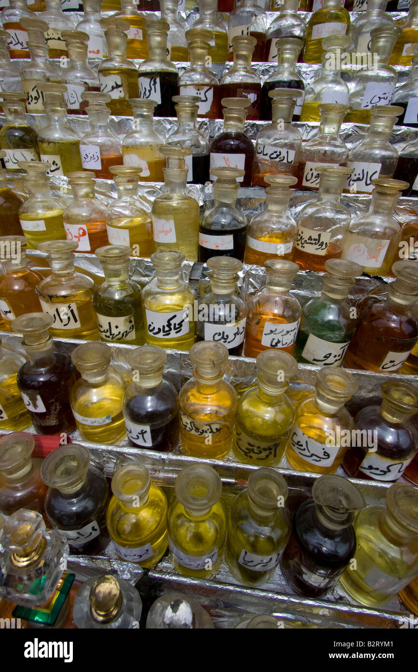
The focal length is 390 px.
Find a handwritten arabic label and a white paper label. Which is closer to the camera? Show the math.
Handwritten arabic label: pixel (312, 448), depth ≈ 41.8 cm
White paper label: pixel (324, 351), depth ≈ 48.2 cm
Comparison: 41.8 < 48.2
Closer: handwritten arabic label
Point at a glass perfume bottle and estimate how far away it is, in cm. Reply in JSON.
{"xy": [45, 377], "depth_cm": 44.5}
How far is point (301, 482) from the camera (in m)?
0.411
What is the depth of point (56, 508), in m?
0.374
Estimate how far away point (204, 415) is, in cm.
41.8
